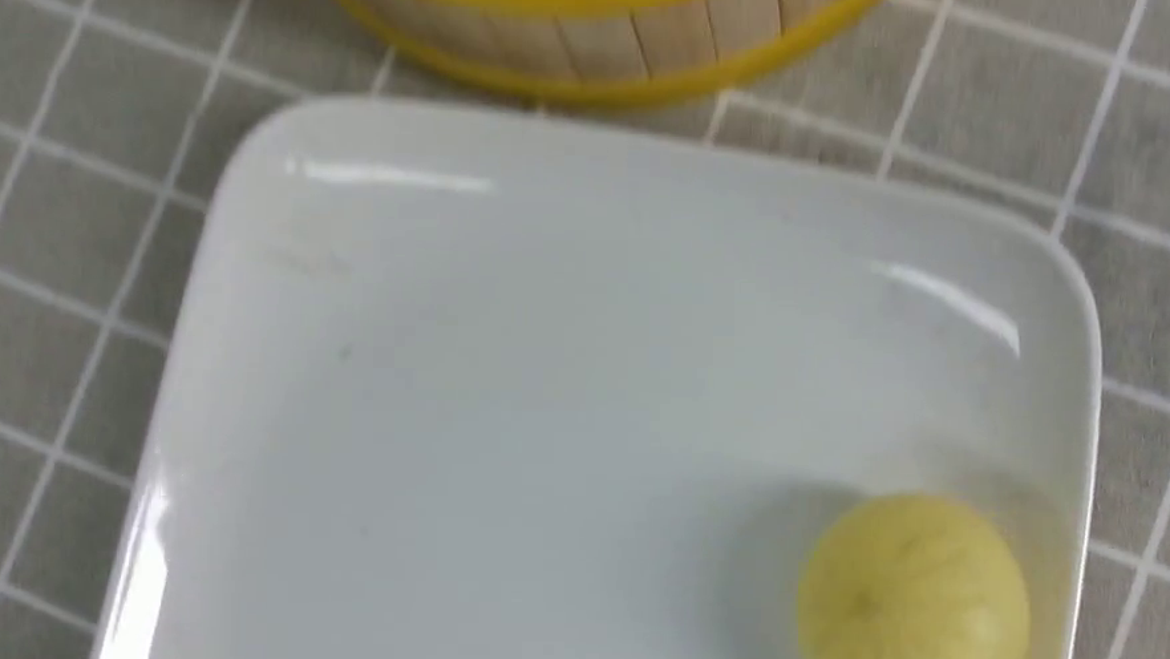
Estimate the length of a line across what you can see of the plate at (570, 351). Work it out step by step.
True size ≈ 24.8 cm
Edge pixels: (133, 498), (1073, 621)
Size in the image = sqrt((1073 - 133)^2 + (621 - 498)^2) = 948 px
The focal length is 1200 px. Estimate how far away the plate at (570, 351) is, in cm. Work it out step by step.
Distance from the camera = focal length * true size / size in the image = 1200 * 24.8 / 948 = 31.4 cm
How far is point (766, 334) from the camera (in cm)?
32.6
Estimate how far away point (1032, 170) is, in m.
0.331
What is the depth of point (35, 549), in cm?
35.3
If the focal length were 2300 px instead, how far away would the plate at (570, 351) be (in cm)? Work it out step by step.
Distance from the camera = focal length * true size / size in the image = 2300 * 24.8 / 948 = 60.2 cm
